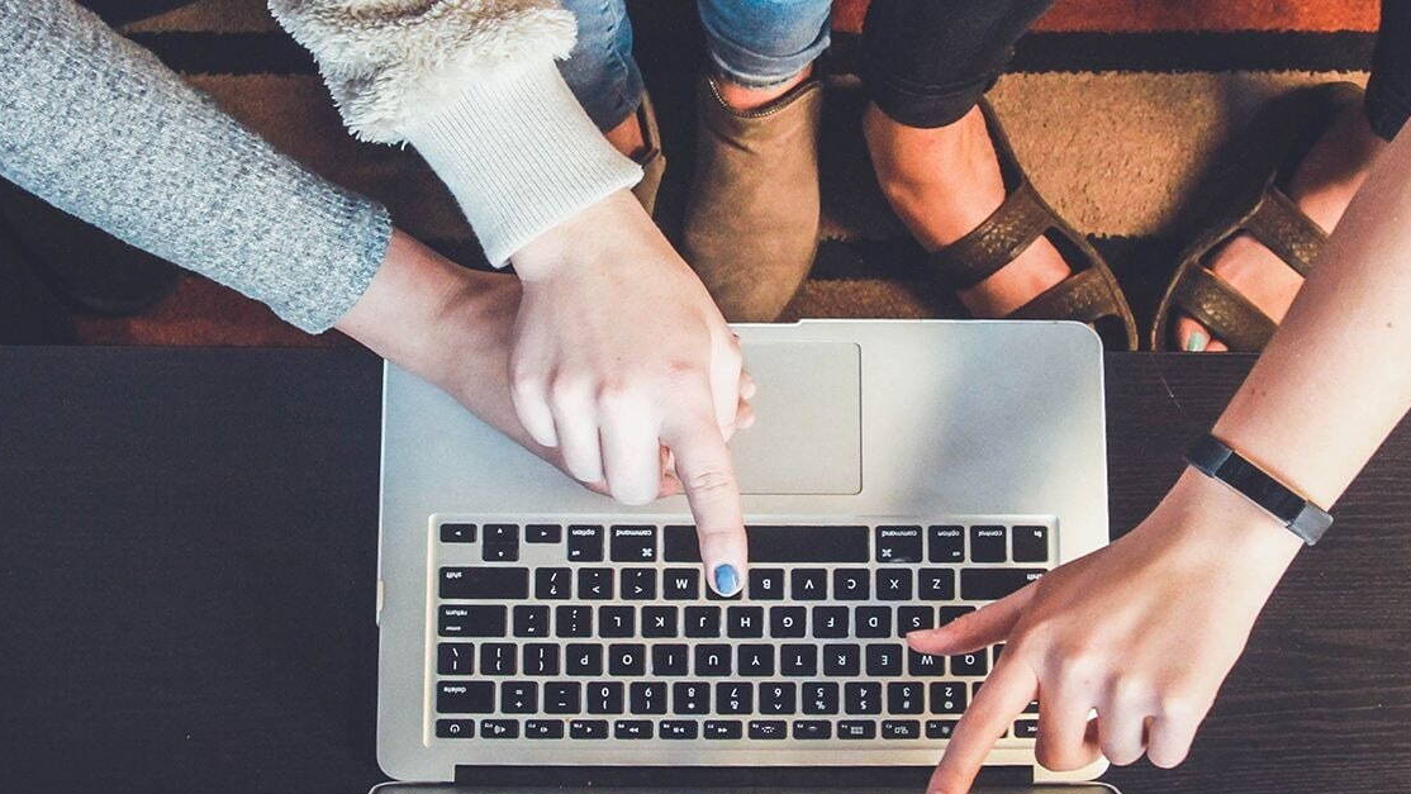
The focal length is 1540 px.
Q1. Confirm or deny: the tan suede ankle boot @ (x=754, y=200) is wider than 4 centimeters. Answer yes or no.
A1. yes

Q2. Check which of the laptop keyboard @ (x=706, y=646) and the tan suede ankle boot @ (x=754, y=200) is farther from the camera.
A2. the tan suede ankle boot

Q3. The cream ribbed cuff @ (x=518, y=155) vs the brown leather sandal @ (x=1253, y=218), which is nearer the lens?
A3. the cream ribbed cuff

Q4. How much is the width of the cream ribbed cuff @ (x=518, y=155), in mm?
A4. 93 millimeters

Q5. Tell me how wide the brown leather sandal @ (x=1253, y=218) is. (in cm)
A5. 8.2 centimeters

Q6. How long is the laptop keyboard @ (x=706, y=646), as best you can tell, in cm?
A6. 26.0 centimeters

